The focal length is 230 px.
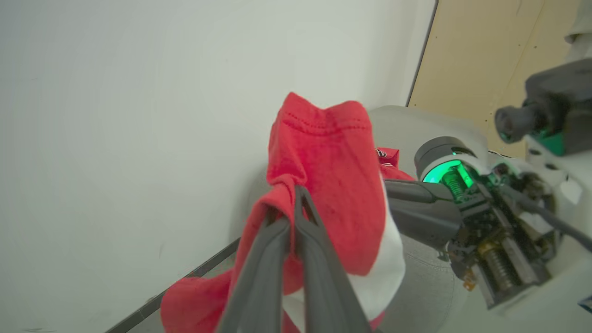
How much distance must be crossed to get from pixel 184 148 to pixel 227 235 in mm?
349

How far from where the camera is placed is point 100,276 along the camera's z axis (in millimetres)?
455

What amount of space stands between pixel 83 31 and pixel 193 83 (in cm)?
18.7

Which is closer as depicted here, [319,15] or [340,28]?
[319,15]

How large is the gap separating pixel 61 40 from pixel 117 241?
38.0 cm

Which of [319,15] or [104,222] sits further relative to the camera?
[319,15]

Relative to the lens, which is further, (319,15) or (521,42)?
(521,42)

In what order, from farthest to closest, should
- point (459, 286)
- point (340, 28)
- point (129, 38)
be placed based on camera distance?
1. point (340, 28)
2. point (459, 286)
3. point (129, 38)

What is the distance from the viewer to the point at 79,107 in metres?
0.34

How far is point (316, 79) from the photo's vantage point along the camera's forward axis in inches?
31.05

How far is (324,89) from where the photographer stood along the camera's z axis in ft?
2.79

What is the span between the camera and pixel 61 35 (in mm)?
292

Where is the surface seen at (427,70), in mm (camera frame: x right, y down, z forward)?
(1028, -725, 1742)

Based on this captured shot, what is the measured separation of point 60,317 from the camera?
0.41 metres

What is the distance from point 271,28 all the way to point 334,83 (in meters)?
0.39

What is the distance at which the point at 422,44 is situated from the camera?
164.4 centimetres

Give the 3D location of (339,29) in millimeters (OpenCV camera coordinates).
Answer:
(154, -471, 786)

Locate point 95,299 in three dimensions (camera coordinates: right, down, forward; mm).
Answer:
(-434, 294, 460)

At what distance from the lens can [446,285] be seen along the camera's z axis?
1.296 ft

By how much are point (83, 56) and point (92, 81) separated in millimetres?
38

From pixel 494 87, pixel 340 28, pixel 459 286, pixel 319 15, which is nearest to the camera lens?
pixel 459 286

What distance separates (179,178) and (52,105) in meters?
0.26

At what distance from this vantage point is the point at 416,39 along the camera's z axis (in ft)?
4.89
